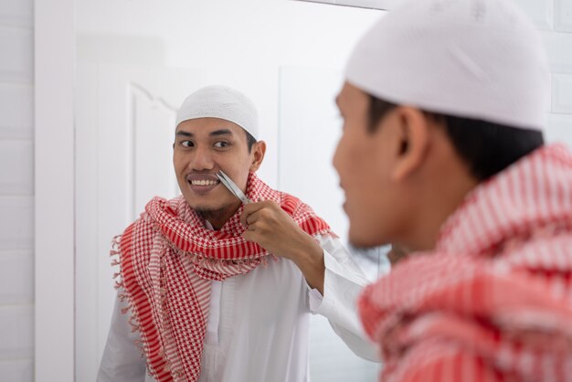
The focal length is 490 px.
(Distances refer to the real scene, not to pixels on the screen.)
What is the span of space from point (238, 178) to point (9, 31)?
504 millimetres

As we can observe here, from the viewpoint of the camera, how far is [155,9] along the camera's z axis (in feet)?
3.20

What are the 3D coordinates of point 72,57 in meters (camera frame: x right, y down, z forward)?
(-0.40, -0.25, 0.93)

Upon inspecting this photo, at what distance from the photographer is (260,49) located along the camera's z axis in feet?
3.34

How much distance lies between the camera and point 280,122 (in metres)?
1.03

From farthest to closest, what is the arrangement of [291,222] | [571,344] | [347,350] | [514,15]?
[347,350], [291,222], [514,15], [571,344]

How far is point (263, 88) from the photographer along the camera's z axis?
3.34 feet

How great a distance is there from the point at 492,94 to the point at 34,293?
0.89 m

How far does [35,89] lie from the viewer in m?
0.92

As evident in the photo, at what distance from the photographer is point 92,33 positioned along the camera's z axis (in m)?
0.95

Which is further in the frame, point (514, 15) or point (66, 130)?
point (66, 130)

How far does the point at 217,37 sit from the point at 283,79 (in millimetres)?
159

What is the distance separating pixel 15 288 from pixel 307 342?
1.90 feet

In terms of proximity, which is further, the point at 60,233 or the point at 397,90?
the point at 60,233

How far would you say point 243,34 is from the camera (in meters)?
1.01

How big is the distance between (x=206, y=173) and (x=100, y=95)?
0.27 metres

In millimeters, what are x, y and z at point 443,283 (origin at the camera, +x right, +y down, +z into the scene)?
(97, 57, 304)

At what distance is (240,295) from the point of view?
95cm

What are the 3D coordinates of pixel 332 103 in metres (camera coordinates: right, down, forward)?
(0.10, -0.19, 1.07)

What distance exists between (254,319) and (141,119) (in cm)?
45

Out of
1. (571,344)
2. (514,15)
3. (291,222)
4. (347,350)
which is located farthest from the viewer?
(347,350)

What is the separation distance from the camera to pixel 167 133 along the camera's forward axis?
3.21 ft

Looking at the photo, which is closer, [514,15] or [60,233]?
[514,15]
